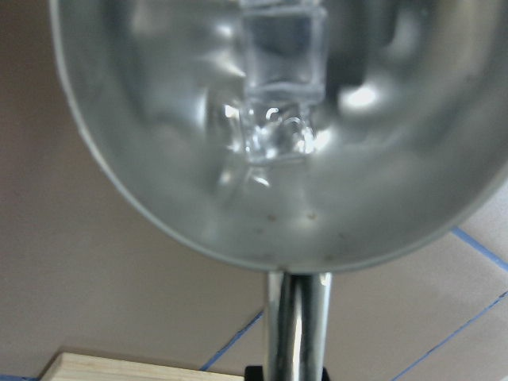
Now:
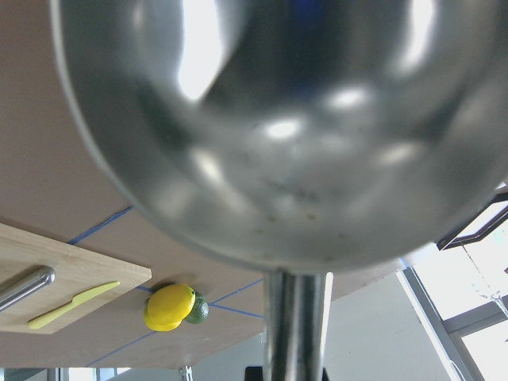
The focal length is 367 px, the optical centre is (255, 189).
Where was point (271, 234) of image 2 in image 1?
moved
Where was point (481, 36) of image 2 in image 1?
out of view
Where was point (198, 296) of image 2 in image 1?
out of view
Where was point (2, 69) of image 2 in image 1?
[128, 231]
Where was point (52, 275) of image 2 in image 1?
out of view
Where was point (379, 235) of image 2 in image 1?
moved
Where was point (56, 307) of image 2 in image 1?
out of view
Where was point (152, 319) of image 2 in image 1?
out of view
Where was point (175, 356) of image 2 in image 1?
out of view
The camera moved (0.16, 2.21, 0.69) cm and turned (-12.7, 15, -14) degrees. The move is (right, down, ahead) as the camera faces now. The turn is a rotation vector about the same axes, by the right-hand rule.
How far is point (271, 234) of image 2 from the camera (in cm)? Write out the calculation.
In image 1: it moved, so can't triangulate
Estimated depth: about 10.4 cm
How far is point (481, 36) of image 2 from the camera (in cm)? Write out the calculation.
In image 1: out of view, so can't triangulate
Estimated depth: about 11.0 cm
